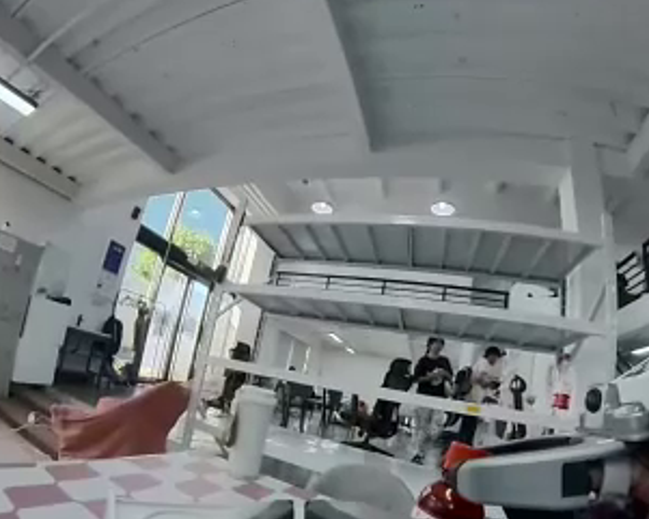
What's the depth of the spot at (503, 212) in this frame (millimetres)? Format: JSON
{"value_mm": 6383}
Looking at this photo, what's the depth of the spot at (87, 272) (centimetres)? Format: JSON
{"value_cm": 396.1}
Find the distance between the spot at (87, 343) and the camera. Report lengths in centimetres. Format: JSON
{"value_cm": 379.3}
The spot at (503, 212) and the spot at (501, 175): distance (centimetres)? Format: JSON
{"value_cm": 473.0}
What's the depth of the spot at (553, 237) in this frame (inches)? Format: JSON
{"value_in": 57.3}
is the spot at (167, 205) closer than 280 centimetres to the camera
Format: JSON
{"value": false}
